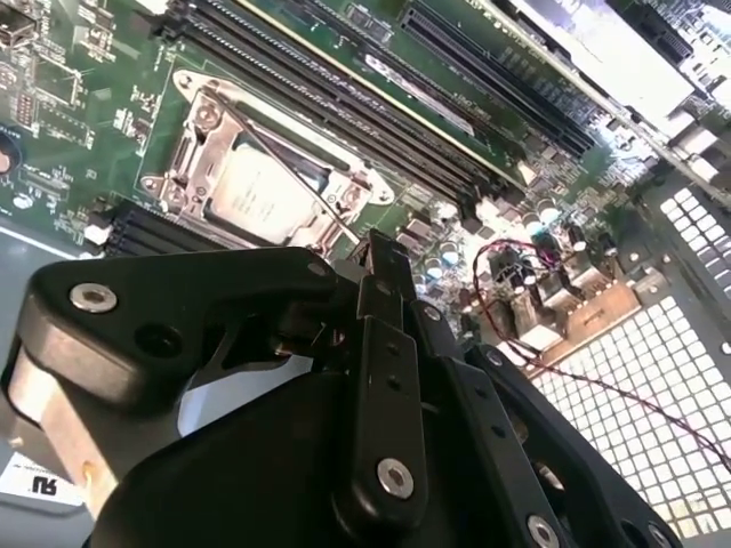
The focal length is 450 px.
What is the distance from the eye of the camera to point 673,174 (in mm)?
190

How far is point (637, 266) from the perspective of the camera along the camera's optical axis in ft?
0.67

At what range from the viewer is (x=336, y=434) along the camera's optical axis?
74mm

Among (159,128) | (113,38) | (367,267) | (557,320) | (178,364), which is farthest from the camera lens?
(557,320)

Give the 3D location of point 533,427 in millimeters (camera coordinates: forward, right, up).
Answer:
(97, 37, -33)

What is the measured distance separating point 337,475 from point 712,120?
0.655 feet

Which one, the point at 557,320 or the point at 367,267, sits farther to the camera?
the point at 557,320

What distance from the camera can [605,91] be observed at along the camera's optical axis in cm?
10.4

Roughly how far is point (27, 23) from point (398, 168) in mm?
149

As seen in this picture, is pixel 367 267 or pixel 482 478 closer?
pixel 482 478

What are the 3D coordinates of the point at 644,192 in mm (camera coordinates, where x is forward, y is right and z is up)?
(199, 125, 36)

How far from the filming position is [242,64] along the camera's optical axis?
0.549ft

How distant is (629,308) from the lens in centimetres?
20.4

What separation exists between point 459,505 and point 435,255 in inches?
6.63

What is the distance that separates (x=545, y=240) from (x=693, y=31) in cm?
9.6

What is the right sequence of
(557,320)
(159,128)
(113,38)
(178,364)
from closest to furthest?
(178,364), (113,38), (159,128), (557,320)

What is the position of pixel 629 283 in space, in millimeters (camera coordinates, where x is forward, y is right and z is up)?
(204, 121, -5)

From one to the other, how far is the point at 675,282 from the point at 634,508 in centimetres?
14.3

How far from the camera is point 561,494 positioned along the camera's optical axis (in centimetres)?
8.5

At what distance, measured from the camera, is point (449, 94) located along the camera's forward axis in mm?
175

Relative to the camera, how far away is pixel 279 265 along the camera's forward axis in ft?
0.34

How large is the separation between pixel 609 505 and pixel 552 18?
9.6 centimetres

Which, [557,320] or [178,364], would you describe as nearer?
[178,364]
